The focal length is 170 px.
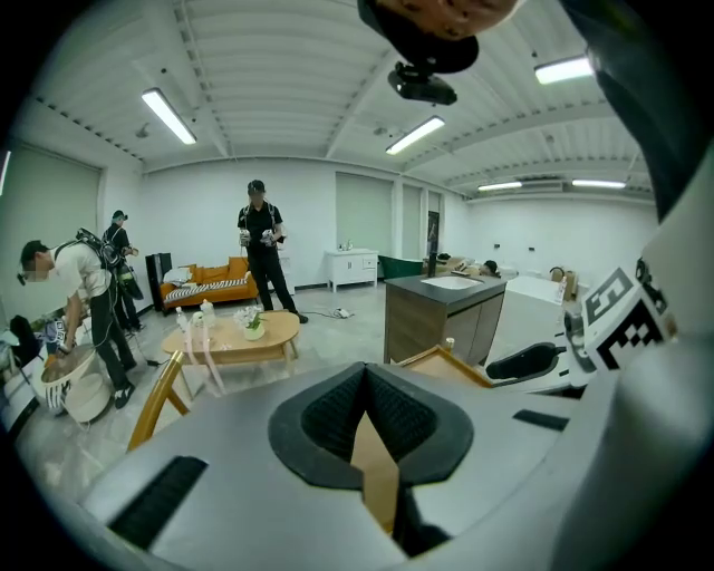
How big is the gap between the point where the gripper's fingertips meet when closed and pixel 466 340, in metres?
1.011

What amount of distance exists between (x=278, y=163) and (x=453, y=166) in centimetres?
384.2

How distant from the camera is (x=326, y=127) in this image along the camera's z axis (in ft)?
6.835

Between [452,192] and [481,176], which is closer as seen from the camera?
[481,176]

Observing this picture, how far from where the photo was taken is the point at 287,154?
253.7 centimetres

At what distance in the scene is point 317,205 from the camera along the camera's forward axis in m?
3.153

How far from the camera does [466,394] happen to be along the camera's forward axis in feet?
0.201

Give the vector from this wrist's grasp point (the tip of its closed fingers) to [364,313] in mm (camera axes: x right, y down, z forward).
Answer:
(28, 391, 2236)

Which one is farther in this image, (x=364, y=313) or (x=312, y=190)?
(x=312, y=190)

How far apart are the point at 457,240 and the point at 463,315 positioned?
5.279 meters

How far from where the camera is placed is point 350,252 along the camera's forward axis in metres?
3.257

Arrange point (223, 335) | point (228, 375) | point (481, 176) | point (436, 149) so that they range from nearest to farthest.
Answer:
1. point (223, 335)
2. point (228, 375)
3. point (436, 149)
4. point (481, 176)

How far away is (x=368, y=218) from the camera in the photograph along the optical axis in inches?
149.79

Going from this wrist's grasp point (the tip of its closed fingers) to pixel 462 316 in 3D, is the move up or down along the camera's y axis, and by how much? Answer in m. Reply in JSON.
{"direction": "down", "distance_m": 0.117}

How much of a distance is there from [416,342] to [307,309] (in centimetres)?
191.9

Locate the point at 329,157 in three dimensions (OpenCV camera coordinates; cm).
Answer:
(-62.0, -241.7, 279.5)

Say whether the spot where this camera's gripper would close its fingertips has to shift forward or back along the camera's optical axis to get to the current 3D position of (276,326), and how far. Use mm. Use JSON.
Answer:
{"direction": "forward", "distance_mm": 942}

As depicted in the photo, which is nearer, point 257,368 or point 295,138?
point 257,368

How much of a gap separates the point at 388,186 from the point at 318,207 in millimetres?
1922

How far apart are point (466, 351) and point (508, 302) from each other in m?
1.079

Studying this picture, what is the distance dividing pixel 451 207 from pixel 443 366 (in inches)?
221.15

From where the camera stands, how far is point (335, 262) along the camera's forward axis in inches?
123.36

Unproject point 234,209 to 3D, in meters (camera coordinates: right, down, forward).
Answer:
(-2.304, -1.337, 2.495)

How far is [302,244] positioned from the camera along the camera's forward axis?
3.195 meters

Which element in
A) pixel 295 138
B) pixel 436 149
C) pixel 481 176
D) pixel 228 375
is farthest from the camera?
pixel 481 176

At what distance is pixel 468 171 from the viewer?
11.014 feet

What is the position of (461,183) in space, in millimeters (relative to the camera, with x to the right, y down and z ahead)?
(2721, -2716, 3827)
